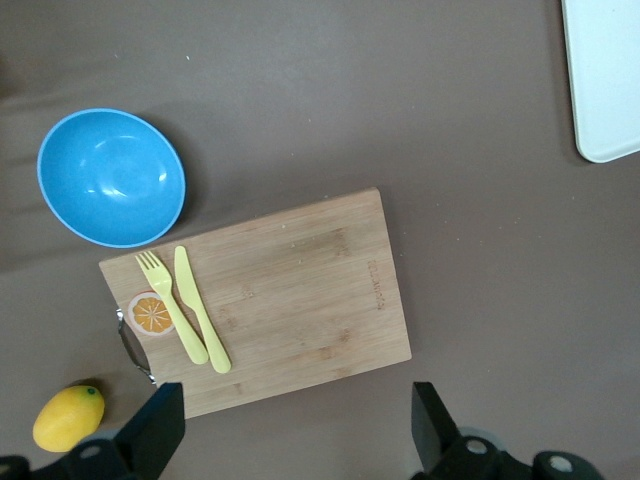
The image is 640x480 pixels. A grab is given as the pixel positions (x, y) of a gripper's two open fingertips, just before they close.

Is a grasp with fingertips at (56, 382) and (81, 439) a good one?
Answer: Yes

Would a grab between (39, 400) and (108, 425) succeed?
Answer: Yes

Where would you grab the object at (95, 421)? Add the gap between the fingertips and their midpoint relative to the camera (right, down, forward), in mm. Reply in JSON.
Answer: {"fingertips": [[41, 396], [108, 427]], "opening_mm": 86, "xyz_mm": [-307, 208, 476]}

